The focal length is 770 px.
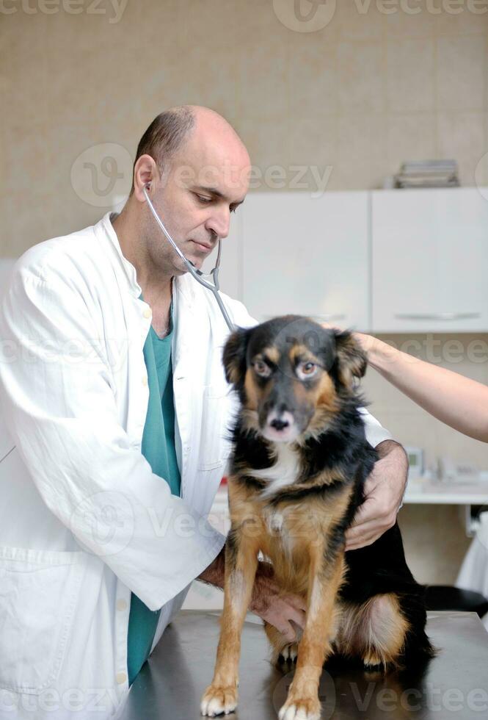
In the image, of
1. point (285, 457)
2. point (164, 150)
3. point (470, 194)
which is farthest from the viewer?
point (470, 194)

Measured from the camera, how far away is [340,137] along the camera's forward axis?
13.0 feet

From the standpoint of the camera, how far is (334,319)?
140 inches

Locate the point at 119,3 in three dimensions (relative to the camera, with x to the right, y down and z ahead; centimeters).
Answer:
(-66, -188, 406)

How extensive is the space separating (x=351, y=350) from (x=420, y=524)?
2964mm

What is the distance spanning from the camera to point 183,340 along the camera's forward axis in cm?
158

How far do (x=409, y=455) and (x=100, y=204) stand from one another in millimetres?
2074

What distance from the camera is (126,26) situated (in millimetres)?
4043

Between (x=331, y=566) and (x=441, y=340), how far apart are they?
2.90m

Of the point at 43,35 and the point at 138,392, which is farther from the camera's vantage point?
the point at 43,35

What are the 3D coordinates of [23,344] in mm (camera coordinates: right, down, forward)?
(-376, -27, 1315)

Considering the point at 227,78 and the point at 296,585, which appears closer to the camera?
the point at 296,585

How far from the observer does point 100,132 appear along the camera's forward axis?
4.09 metres

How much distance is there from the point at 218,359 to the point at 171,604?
1.67 feet

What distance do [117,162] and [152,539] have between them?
3.16 m

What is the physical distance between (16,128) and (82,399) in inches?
130

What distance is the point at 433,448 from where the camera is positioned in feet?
12.9

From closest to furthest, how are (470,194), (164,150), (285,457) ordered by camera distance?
(285,457)
(164,150)
(470,194)

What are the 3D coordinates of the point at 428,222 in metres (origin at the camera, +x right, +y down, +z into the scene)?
(0.85, -0.63, 3.53)

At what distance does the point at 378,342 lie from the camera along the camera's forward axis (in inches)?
55.9

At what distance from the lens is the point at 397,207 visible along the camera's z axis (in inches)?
139

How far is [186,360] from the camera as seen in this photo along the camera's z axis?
61.7 inches

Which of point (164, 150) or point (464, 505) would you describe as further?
point (464, 505)
